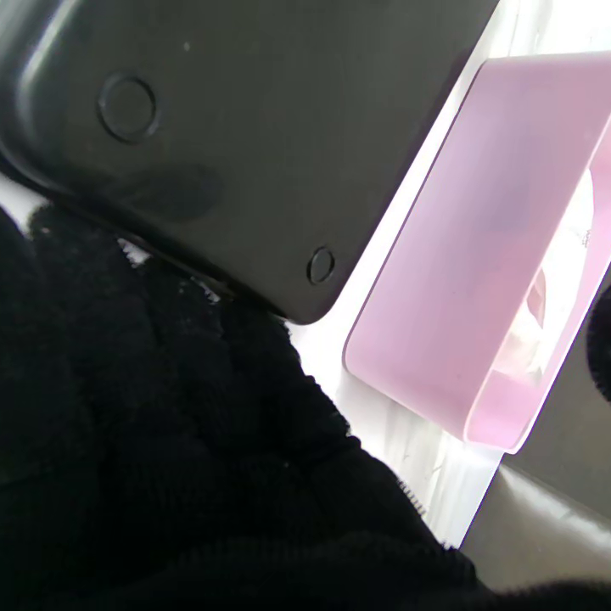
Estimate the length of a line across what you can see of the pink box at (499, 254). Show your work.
True size ≈ 15.3 cm
Endpoints: (424, 416), (595, 53)
Apparent size = √((595 - 424)² + (416 - 53)²) = 401 px
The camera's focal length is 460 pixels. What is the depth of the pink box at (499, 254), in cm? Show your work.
Distance = focal length · true size / apparent size = 460 · 15.3 / 401 = 17.6 cm
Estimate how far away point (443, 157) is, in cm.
20.0
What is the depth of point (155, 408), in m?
0.073
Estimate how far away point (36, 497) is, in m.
0.059
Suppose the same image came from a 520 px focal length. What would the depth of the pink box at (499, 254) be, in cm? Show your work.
Distance = focal length · true size / apparent size = 520 · 15.3 / 401 = 19.8 cm
